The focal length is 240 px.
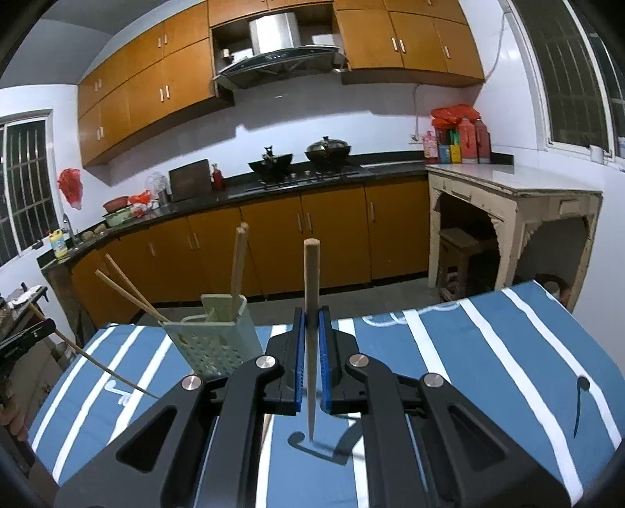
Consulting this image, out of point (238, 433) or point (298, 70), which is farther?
point (298, 70)

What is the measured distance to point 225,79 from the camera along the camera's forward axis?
1268 millimetres

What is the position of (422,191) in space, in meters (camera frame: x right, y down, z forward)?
(0.679, -0.383, 1.348)

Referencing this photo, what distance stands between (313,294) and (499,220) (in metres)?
0.887

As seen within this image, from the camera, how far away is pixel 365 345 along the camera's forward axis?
1.298ft

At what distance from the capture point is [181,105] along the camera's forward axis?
1.316 metres

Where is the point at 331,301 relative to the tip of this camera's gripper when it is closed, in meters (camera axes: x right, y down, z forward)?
(0.128, 0.280, 1.464)

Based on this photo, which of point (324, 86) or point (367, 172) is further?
point (324, 86)

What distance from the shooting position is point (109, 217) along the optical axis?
170.7 centimetres

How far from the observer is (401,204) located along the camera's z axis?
1.393m

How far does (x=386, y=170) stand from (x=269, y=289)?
3.713ft

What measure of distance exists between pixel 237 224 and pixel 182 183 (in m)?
0.899

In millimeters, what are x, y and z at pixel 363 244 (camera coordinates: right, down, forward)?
(324, -62, 1513)

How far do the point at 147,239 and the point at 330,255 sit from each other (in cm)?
136.5

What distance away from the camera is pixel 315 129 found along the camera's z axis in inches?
68.48

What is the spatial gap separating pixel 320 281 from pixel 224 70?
159.9 cm

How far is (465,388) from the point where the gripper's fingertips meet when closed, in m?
0.307

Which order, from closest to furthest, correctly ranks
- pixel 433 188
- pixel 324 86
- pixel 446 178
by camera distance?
pixel 446 178, pixel 433 188, pixel 324 86

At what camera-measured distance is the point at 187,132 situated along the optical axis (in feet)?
5.702

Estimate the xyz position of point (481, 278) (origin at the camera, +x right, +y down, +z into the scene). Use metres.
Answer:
(1.069, 0.154, 1.250)

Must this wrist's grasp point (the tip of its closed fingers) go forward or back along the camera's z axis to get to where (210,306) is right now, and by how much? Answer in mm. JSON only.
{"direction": "forward", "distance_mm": 214}

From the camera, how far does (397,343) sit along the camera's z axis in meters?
0.386

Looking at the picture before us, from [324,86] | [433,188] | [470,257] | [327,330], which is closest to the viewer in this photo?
[327,330]

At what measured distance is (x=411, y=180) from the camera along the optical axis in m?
1.325

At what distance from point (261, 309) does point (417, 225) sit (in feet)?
3.940

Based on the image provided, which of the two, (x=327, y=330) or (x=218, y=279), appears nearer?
(x=327, y=330)

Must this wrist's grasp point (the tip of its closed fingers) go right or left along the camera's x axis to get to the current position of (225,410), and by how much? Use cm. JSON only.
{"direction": "left", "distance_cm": 2.4}
